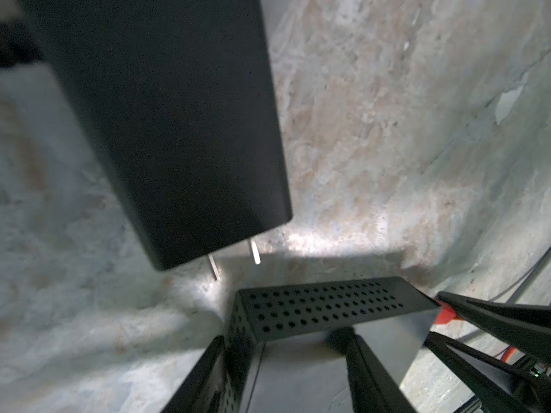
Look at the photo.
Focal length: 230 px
1. Check: pixel 63,243 nearer than 1.4 in to camera? Yes or no?
No.
2. Estimate the real-world distance between pixel 63,243 and pixel 349,126. Give it in inches.
3.7
3. How far does the camera sit from pixel 241,319 in inches?
3.2
4. How far does the camera sit from pixel 15,281 in inches?
2.5
5. What distance is pixel 325,69 from the camera at in inches?
2.9
6. What distance is pixel 298,110 from the camera at in inches?
3.0
